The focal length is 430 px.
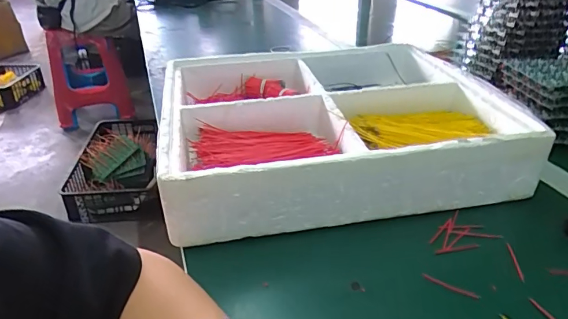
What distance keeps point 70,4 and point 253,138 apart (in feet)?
7.782

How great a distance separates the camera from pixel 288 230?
1.350ft

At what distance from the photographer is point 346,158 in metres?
0.381

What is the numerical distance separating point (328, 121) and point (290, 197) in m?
0.115

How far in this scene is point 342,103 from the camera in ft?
1.743

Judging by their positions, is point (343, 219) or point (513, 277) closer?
point (513, 277)

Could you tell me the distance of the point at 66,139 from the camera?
2346mm

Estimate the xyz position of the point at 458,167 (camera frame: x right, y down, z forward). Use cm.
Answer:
(16.4, 0.7, 40.6)

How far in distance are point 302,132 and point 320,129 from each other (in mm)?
27

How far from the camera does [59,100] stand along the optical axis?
2.563 meters

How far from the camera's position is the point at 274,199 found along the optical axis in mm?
387

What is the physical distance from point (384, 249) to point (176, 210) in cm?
19.0

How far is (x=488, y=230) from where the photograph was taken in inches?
16.34

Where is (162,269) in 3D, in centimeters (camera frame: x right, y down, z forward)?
(-9.2, 8.3, 32.0)

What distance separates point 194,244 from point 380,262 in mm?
170

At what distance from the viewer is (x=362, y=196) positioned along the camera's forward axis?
406 millimetres

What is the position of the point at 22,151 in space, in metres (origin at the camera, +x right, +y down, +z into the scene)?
(-1.396, -0.045, 2.257)

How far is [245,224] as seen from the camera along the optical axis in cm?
39.8

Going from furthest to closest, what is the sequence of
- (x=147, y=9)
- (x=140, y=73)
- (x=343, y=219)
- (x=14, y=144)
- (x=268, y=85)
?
(x=140, y=73), (x=14, y=144), (x=147, y=9), (x=268, y=85), (x=343, y=219)

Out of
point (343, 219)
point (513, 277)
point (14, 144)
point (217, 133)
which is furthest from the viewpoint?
point (14, 144)

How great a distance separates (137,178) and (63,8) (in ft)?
4.349

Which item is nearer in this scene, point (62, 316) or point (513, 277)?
point (62, 316)

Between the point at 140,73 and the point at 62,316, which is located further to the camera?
the point at 140,73
